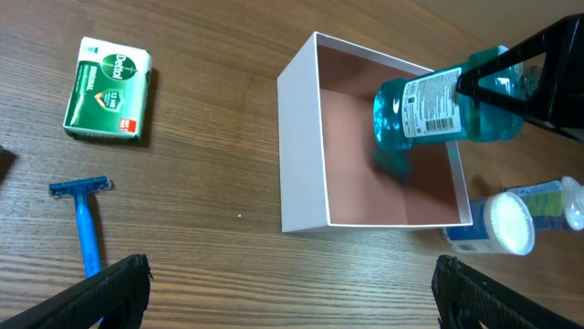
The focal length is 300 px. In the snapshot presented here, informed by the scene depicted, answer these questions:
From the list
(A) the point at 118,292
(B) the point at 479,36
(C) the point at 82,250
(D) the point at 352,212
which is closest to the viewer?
(A) the point at 118,292

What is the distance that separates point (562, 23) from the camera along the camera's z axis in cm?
17.9

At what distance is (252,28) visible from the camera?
37.5 cm

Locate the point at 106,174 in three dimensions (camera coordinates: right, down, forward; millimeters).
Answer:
(-165, 8, 260)

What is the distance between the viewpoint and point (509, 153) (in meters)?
0.57

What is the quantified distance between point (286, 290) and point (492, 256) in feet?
1.18

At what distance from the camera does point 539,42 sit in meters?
0.19

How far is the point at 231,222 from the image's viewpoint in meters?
0.30

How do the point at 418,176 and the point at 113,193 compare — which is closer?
the point at 113,193

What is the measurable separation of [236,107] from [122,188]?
14.3cm

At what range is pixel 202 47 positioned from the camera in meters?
0.34

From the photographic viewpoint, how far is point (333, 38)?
30.0 cm

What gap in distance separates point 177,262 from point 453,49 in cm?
61.4

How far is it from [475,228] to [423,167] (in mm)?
104

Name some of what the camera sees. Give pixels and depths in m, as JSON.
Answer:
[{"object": "teal mouthwash bottle", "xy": [447, 96], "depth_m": 0.261}, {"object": "green soap box", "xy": [108, 89], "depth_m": 0.253}]

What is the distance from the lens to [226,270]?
284 millimetres

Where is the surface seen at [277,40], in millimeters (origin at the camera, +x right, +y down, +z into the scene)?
(-19, -163, 388)

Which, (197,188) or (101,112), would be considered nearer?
(101,112)
